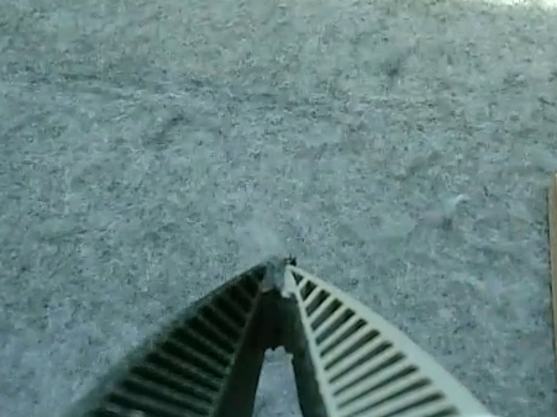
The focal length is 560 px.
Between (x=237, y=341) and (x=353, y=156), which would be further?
(x=353, y=156)

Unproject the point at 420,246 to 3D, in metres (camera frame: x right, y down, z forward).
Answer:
(0.048, 0.013, 0.185)

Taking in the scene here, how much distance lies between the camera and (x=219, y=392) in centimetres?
9.1

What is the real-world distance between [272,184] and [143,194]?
4.7cm

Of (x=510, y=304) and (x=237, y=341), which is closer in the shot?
(x=237, y=341)

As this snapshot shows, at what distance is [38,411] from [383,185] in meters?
0.13

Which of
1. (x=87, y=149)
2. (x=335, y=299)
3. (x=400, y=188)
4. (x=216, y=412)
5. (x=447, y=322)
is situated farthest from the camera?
(x=87, y=149)

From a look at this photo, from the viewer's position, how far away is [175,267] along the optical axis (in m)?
0.19

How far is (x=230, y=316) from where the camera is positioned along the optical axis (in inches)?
4.40

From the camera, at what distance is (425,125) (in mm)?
204

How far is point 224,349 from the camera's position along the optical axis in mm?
102

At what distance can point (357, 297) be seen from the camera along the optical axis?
180mm

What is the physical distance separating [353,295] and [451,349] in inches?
1.33

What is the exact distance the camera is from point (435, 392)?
3.34 inches

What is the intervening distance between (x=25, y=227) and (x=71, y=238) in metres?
0.02

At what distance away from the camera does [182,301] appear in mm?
186

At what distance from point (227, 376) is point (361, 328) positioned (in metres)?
0.03

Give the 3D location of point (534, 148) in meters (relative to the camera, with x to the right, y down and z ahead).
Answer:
(0.091, -0.021, 0.195)

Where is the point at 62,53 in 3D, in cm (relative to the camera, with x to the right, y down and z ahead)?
(-9.1, -6.5, 23.7)

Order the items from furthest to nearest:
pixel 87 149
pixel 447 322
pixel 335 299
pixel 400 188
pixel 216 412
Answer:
pixel 87 149 → pixel 400 188 → pixel 447 322 → pixel 335 299 → pixel 216 412

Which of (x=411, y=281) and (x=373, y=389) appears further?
(x=411, y=281)

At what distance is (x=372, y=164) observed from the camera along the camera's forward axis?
19.9cm

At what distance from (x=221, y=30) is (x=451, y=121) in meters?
0.10
